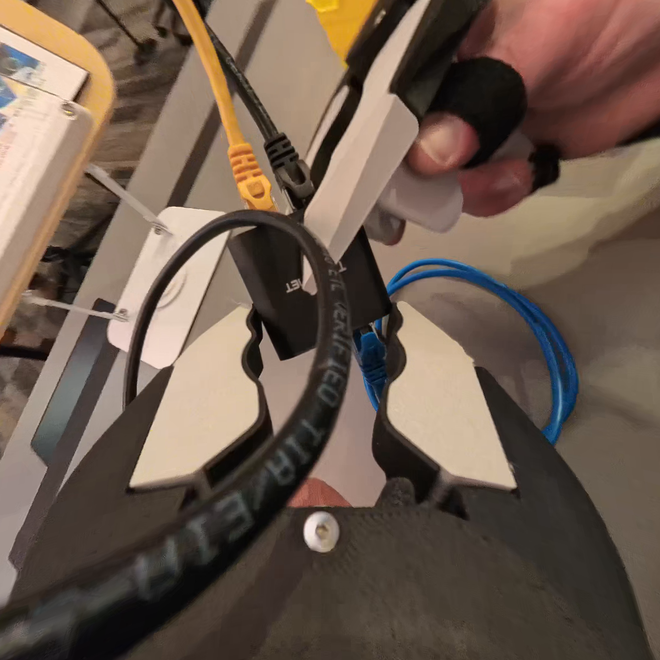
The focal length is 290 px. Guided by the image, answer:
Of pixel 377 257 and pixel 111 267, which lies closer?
pixel 377 257

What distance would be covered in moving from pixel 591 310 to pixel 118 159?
2.810m

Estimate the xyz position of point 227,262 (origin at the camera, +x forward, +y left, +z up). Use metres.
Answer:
(0.376, 0.134, 0.088)

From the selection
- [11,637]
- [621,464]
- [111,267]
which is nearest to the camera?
[11,637]

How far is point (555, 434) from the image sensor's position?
0.197m

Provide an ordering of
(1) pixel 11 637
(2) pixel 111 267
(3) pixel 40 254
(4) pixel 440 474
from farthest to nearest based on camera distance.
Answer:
(2) pixel 111 267 > (3) pixel 40 254 > (4) pixel 440 474 > (1) pixel 11 637

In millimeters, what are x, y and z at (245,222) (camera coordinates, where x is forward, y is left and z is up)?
(104, 30, 39)

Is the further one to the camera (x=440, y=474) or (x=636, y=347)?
(x=636, y=347)

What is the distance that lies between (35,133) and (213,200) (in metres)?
0.193

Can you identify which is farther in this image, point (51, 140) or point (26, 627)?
point (51, 140)

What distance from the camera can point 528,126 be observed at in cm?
14.4

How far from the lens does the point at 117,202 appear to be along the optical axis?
191.4cm

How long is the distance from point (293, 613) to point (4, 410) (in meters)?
2.801

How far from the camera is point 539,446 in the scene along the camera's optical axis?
0.222ft

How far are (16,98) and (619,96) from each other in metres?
0.420

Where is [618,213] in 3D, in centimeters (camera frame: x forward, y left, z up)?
(22.2, -21.4, 8.7)

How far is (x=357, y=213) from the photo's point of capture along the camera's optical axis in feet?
0.324

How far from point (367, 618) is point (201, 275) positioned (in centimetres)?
40.2

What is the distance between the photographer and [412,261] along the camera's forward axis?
0.910 feet

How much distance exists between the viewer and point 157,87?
6.900 feet

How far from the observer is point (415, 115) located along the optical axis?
9.3 cm

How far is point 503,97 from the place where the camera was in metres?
0.098

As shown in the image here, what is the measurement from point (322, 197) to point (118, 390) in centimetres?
43.8
